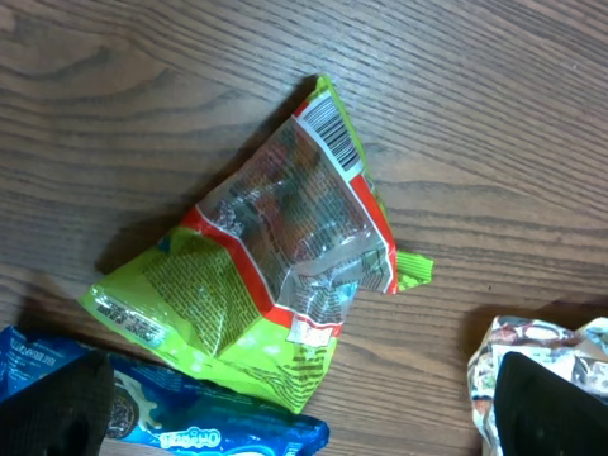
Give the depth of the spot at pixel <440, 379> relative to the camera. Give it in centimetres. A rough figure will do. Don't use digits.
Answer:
Twenty-nine centimetres
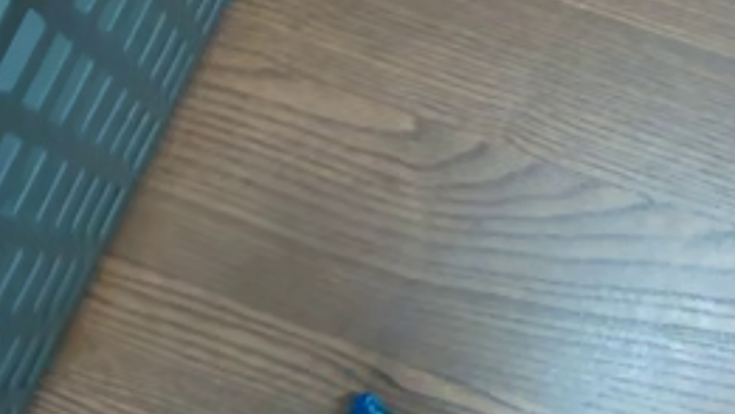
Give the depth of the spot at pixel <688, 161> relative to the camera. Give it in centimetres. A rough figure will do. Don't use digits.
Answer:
Forty-seven centimetres
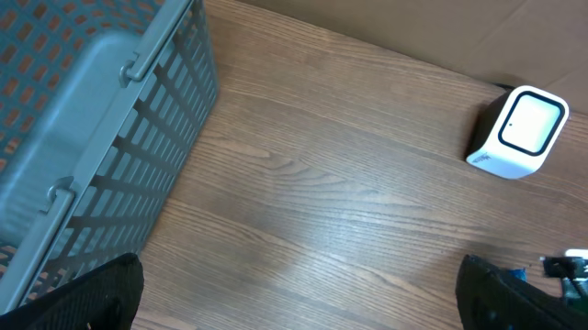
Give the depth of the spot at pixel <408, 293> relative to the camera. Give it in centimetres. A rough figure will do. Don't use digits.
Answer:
Forty-six centimetres
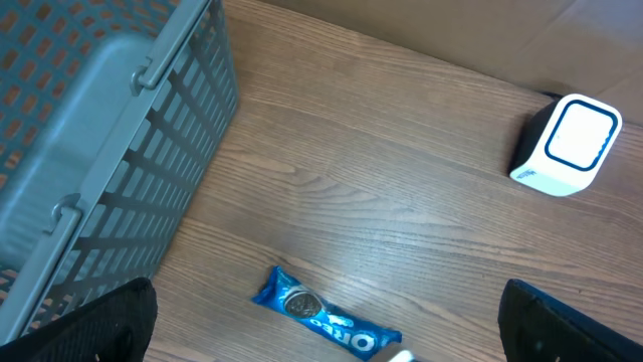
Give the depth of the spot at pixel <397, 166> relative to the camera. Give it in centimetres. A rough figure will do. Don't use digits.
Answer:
Fifty centimetres
